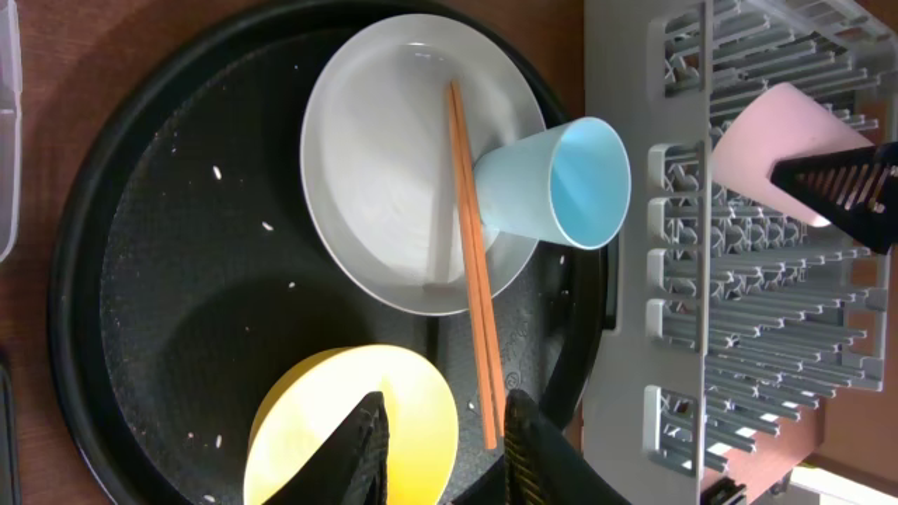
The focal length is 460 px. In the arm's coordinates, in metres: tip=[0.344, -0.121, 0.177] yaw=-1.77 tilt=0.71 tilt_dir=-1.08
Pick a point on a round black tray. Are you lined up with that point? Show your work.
Round black tray: pixel (201, 299)
Spot straight below the gripper: (260, 306)
Gap right in the image ≈ -0.029 m
Gap up in the image ≈ 0.005 m
Image right, in the arm's axes = (cos(yaw), sin(yaw)) = (cos(-1.77), sin(-1.77)) = (-0.198, -0.980)
Image up, in the arm's axes = (-sin(yaw), cos(yaw)) = (0.980, -0.198)
Move = gap right * image right + gap up * image up = -0.029 * (-0.198, -0.980) + 0.005 * (0.980, -0.198) = (0.011, 0.027) m
Goal = tip + move = (0.344, -0.121) + (0.011, 0.027) = (0.355, -0.094) m
Distance to move = sqrt(0.011^2 + 0.027^2) = 0.029 m
Lined up (within 0.02 m)? 0.029 >= 0.02, so no
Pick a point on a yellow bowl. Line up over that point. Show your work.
Yellow bowl: pixel (319, 390)
Spot straight below the gripper: (260, 306)
Gap right in the image ≈ 0.019 m
Gap up in the image ≈ -0.039 m
Image right, in the arm's axes = (cos(yaw), sin(yaw)) = (cos(-1.77), sin(-1.77)) = (-0.198, -0.980)
Image up, in the arm's axes = (-sin(yaw), cos(yaw)) = (0.980, -0.198)
Move = gap right * image right + gap up * image up = 0.019 * (-0.198, -0.980) + (-0.039) * (0.980, -0.198) = (-0.042, -0.011) m
Goal = tip + move = (0.344, -0.121) + (-0.042, -0.011) = (0.302, -0.132) m
Distance to move = sqrt((-0.042)^2 + (-0.011)^2) = 0.043 m
Lined up already (within 0.02 m)? 0.043 >= 0.02, so no
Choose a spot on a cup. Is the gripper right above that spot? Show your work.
Cup: pixel (528, 208)
Spot straight below the gripper: (260, 306)
Gap right in the image ≈ 0.135 m
Gap up in the image ≈ 0.056 m
Image right, in the arm's axes = (cos(yaw), sin(yaw)) = (cos(-1.77), sin(-1.77)) = (-0.198, -0.980)
Image up, in the arm's axes = (-sin(yaw), cos(yaw)) = (0.980, -0.198)
Move = gap right * image right + gap up * image up = 0.135 * (-0.198, -0.980) + 0.056 * (0.980, -0.198) = (0.028, -0.143) m
Goal = tip + move = (0.344, -0.121) + (0.028, -0.143) = (0.372, -0.264) m
Distance to move = sqrt(0.028^2 + (-0.143)^2) = 0.146 m
Lined up (within 0.02 m)? 0.146 >= 0.02, so no
